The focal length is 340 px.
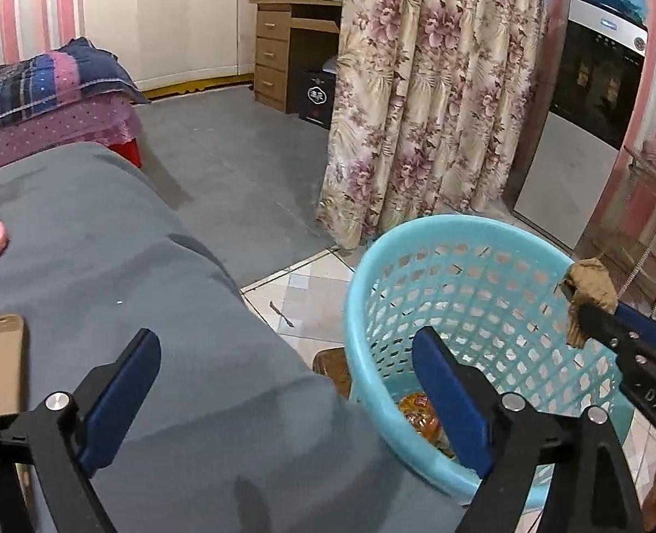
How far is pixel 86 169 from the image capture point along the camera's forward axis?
0.962ft

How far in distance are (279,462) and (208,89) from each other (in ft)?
8.930

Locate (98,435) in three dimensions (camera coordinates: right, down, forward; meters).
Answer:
(-0.052, 0.042, 0.059)

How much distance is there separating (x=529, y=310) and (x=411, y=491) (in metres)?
0.248

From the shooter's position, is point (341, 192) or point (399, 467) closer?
point (399, 467)

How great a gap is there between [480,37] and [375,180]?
53.7 centimetres

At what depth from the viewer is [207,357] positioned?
174mm

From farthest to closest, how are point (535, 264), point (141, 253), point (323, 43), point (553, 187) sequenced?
point (323, 43) > point (553, 187) > point (535, 264) > point (141, 253)

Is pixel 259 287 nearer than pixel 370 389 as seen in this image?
No

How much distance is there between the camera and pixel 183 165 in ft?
4.385

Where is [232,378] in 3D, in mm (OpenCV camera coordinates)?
(-49, 60, 167)

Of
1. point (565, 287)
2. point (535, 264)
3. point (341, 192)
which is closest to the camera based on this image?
point (565, 287)

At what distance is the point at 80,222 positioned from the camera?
0.758 feet

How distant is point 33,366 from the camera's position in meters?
0.138

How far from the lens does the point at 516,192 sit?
1.377 m

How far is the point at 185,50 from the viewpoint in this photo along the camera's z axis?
197.2 cm

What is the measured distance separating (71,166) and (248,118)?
68.29 inches

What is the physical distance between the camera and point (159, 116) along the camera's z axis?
1763 mm

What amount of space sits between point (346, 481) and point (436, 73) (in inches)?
32.53

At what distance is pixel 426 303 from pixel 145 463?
0.957 feet

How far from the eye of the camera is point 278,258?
0.978 m

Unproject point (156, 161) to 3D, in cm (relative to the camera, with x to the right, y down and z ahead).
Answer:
(-76.5, -47.1, 134.2)

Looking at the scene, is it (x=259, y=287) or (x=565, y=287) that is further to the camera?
(x=259, y=287)
